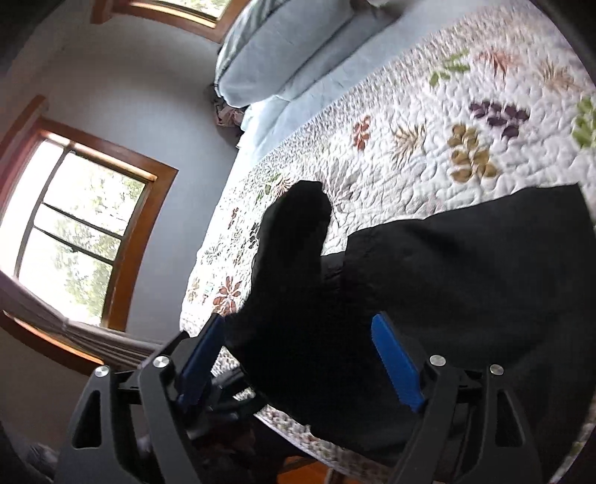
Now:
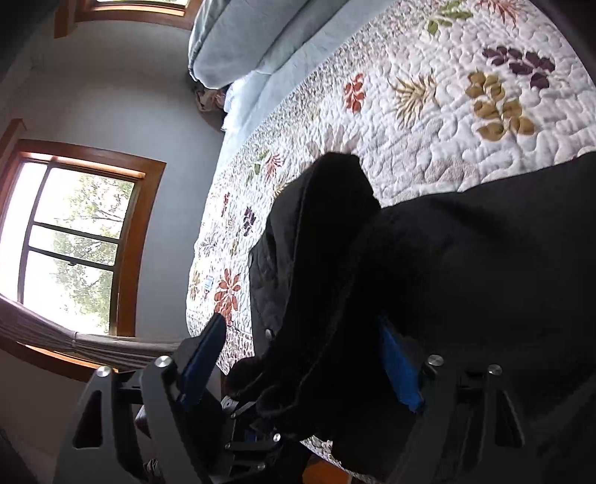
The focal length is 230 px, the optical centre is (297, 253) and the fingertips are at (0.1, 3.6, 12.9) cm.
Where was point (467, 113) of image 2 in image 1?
[445, 160]
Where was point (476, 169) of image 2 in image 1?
[445, 205]
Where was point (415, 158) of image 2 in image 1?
[400, 194]
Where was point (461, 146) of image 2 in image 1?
[436, 187]
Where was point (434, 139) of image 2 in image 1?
[417, 180]
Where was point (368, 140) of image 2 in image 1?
[367, 177]
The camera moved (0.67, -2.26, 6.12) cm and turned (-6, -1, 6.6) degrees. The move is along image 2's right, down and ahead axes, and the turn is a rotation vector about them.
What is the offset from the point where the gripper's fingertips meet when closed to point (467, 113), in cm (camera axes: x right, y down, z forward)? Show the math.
In image 1: (445, 160)
Lens distortion: too large to triangulate
Depth by eye: about 14.5 cm
Right of the camera: about 16.6 cm
Down from the camera: about -13.7 cm
From the fingertips = (right, down, depth) - fingertips = (16.6, -13.7, 14.5) - (0.1, 3.6, 12.9) = (16.5, -17.3, 1.6) cm
Between the fingers? no
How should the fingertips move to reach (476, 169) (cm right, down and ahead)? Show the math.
In image 1: (445, 205)
Lens distortion: too large to triangulate
Depth by eye: about 14.3 cm
Right of the camera: about 15.5 cm
Down from the camera: about -7.2 cm
From the fingertips = (right, down, depth) - fingertips = (15.5, -7.2, 14.3) - (0.1, 3.6, 12.9) = (15.4, -10.8, 1.4) cm
Between the fingers? no
